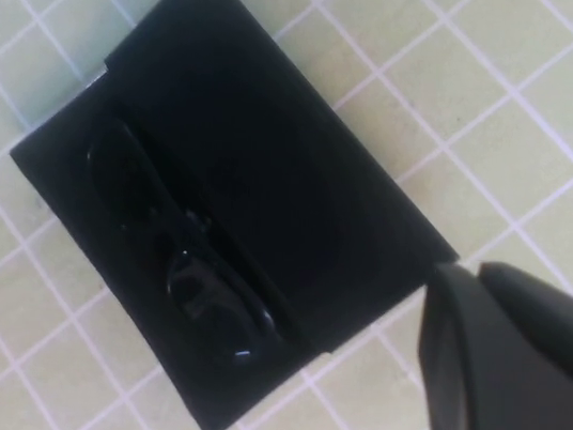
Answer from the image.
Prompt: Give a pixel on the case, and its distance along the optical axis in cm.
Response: (316, 173), 28.0 cm

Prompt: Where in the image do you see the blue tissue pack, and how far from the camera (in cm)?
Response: Blue tissue pack not visible.

